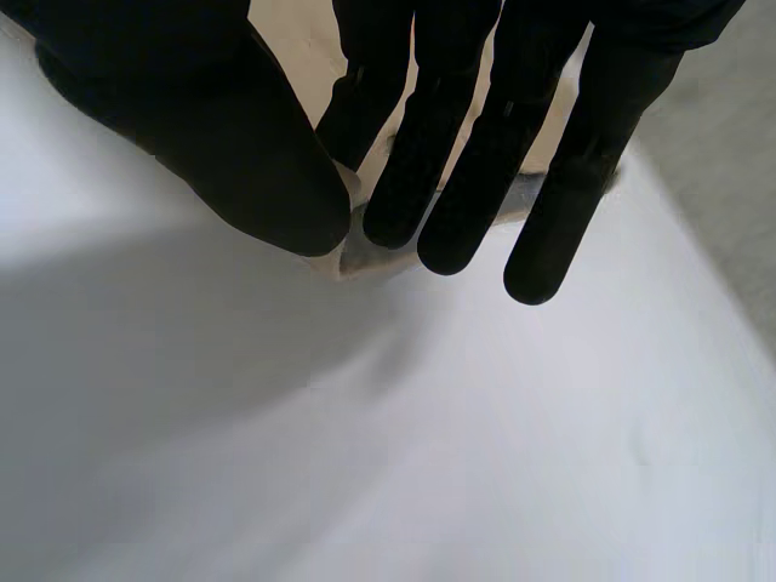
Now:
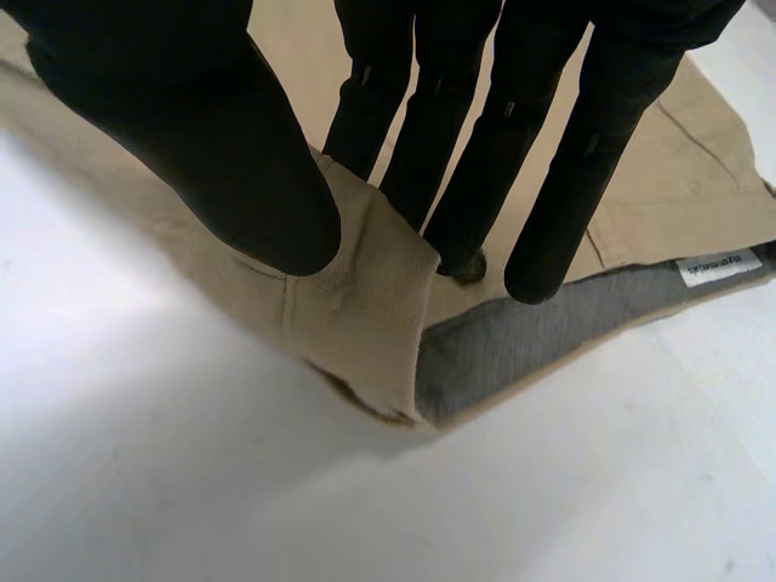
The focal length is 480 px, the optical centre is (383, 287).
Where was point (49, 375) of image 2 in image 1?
out of view
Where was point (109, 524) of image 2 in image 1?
out of view
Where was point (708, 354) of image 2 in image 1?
[420, 441]
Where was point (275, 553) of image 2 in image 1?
out of view
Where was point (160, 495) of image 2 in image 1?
out of view
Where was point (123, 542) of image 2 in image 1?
out of view
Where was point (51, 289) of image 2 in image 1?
out of view
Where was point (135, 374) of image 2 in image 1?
out of view
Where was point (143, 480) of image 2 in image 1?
out of view
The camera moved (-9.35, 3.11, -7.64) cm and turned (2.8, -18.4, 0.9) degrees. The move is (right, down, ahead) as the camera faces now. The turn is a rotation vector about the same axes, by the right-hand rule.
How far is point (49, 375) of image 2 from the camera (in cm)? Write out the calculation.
In image 1: out of view, so can't triangulate
Depth ≈ 15.1 cm
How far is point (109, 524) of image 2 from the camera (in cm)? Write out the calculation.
In image 1: out of view, so can't triangulate
Depth ≈ 14.0 cm
